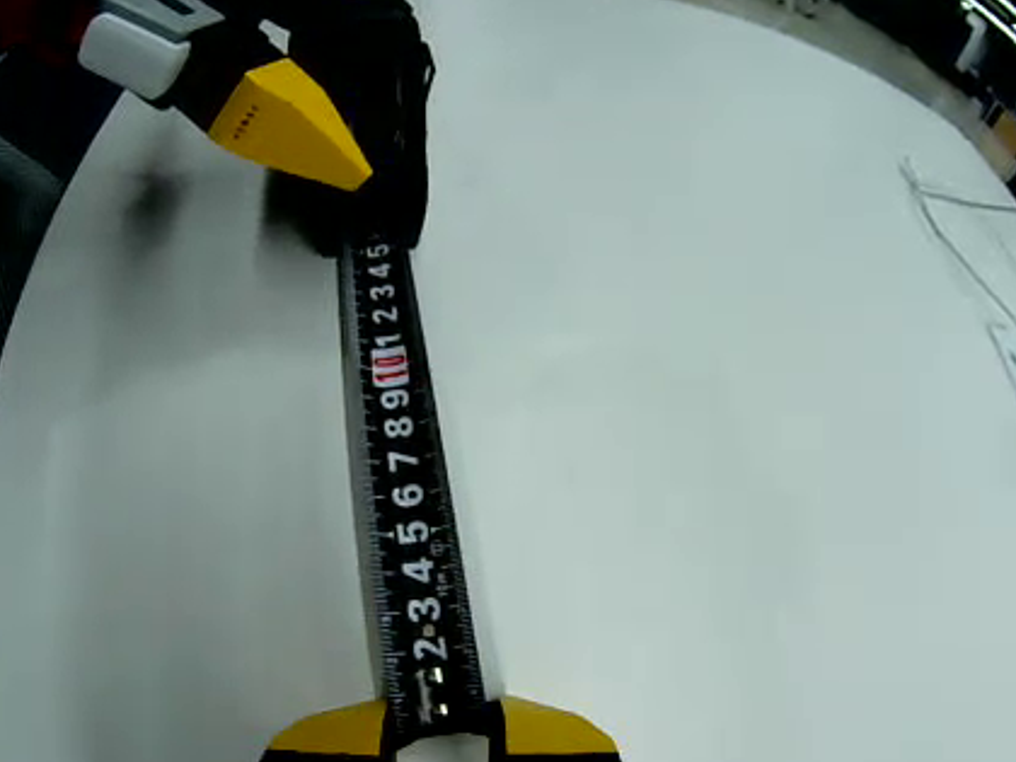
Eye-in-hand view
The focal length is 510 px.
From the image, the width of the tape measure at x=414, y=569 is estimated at 2.3 cm.
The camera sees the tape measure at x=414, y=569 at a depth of 12.0 cm.
